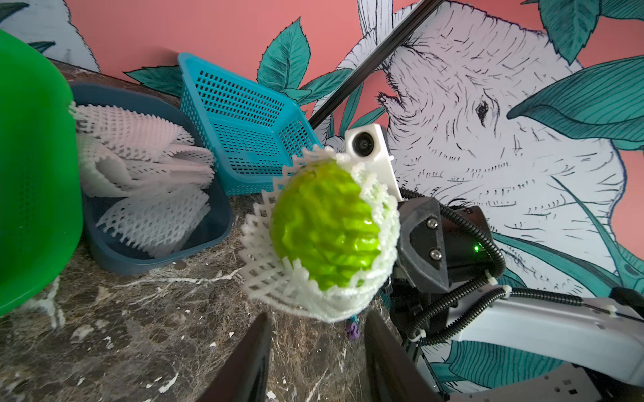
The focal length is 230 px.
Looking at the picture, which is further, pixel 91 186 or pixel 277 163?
pixel 277 163

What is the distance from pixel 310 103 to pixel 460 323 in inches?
27.83

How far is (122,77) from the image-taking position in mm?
431

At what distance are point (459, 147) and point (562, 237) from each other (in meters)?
0.288

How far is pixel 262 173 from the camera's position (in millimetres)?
558

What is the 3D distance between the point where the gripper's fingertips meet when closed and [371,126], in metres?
0.170

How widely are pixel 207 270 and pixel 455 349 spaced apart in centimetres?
70.3

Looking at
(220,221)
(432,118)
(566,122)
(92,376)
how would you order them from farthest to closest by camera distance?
(432,118) → (566,122) → (220,221) → (92,376)

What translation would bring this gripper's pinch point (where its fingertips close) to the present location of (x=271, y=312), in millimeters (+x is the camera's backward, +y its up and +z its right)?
(-296, -140, -78)

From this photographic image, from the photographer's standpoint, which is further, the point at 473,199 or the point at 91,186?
the point at 473,199

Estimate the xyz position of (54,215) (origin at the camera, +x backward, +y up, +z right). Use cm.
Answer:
(-18.5, -1.6, -21.5)

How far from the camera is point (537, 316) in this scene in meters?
0.236

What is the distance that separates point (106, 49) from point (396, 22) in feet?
2.275

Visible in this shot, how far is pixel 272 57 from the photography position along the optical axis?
561mm

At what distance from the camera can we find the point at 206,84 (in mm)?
463

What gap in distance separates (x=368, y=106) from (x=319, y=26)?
11.23 inches

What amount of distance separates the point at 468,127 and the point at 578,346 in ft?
1.656

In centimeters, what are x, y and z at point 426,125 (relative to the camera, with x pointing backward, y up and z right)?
(-65.9, 19.0, 32.2)

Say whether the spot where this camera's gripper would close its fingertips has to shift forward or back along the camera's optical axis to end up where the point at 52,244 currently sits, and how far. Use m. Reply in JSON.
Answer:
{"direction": "forward", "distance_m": 0.079}

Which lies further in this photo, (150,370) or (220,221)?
(220,221)

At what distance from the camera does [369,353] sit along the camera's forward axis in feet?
0.287

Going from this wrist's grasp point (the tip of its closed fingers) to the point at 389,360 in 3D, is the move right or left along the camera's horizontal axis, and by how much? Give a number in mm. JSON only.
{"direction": "right", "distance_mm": 22}

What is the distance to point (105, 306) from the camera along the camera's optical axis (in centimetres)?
24.8

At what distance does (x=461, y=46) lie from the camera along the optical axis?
0.606 m

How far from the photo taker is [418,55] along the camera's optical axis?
66.7 cm

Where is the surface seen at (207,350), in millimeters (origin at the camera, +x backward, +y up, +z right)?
(-296, -191, -143)

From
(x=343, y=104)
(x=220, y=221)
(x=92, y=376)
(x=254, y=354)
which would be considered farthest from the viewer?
(x=343, y=104)
